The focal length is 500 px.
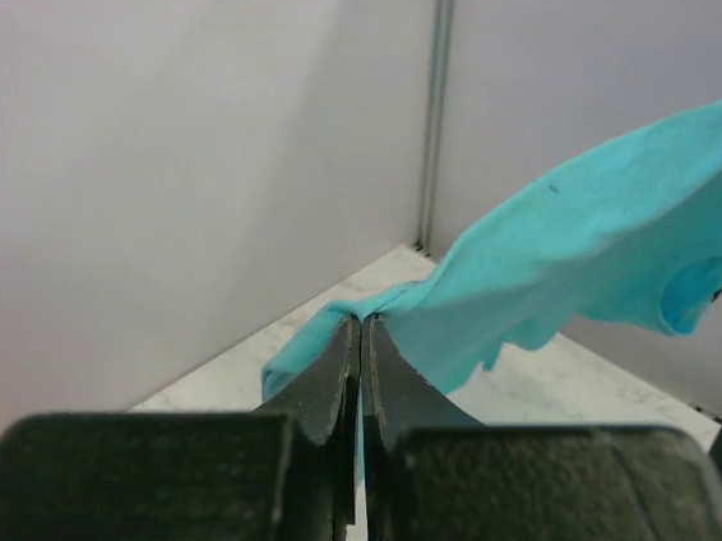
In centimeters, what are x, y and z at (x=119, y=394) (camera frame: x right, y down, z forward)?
(-38.9, 20.0, 80.6)

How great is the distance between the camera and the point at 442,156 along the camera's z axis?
107.3 cm

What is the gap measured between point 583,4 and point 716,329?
22.15 inches

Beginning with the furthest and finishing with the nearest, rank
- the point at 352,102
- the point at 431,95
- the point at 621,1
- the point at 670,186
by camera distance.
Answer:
the point at 431,95 → the point at 352,102 → the point at 621,1 → the point at 670,186

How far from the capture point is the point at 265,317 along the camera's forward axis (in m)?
0.970

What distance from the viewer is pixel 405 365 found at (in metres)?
0.102

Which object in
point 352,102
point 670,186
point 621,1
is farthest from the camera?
point 352,102

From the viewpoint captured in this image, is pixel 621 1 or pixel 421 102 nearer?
pixel 621 1

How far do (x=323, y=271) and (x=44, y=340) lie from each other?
0.506 m

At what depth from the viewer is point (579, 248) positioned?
0.197m

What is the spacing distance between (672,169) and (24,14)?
594 mm

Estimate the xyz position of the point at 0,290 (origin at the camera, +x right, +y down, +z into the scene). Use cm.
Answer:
(-43.8, 2.4, 60.5)

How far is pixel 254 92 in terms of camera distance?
0.725m

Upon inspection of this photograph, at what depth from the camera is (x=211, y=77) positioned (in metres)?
0.668

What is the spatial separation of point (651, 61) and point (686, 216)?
0.645 meters

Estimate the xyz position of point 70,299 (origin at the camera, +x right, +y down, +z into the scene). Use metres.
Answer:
(-0.391, 0.039, 0.674)

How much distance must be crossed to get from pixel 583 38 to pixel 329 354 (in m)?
0.836

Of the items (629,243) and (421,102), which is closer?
(629,243)

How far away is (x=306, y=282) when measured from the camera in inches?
39.69

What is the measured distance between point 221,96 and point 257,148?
0.340 ft

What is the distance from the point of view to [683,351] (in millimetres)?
866

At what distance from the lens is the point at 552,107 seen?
0.849m
